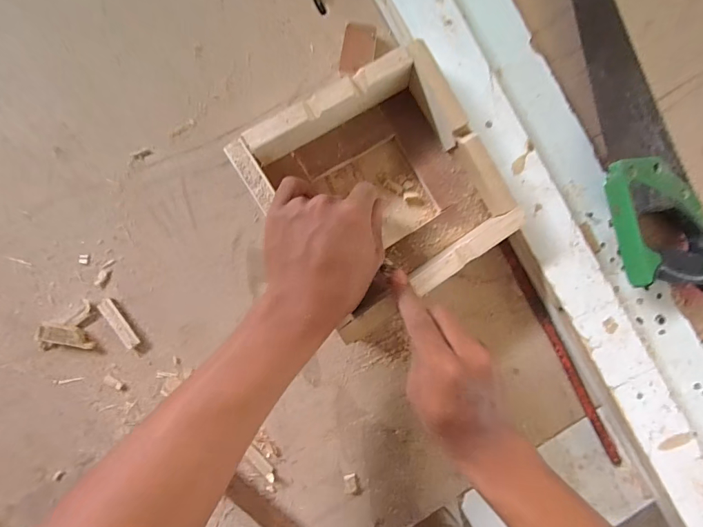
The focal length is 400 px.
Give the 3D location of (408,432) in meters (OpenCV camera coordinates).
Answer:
(0.059, 0.175, 0.404)

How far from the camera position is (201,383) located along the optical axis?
0.871ft

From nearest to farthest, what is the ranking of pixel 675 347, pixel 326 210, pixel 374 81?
pixel 326 210 < pixel 374 81 < pixel 675 347

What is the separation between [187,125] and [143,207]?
9.3cm

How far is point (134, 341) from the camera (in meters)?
0.400

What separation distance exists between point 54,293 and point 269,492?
28.8cm

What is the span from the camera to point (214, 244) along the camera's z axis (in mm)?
410

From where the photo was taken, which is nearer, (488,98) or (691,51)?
(488,98)

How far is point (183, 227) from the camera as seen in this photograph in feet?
1.344

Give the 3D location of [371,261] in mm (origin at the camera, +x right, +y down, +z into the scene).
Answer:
(17, -2, 315)

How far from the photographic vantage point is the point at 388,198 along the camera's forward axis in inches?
15.71

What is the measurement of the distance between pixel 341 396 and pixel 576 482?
0.266 metres

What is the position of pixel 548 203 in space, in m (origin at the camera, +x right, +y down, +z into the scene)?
(0.193, -0.058, 0.373)

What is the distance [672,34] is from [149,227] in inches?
23.30

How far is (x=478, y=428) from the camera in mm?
302

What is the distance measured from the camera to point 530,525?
0.968 ft

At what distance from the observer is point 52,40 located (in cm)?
40.7

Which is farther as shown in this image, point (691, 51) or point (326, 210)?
point (691, 51)

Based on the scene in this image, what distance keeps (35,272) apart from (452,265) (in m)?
0.398

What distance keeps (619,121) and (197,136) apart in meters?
0.427

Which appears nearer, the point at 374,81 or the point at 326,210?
the point at 326,210

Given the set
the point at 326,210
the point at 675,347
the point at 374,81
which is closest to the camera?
the point at 326,210

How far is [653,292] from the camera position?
39.1cm
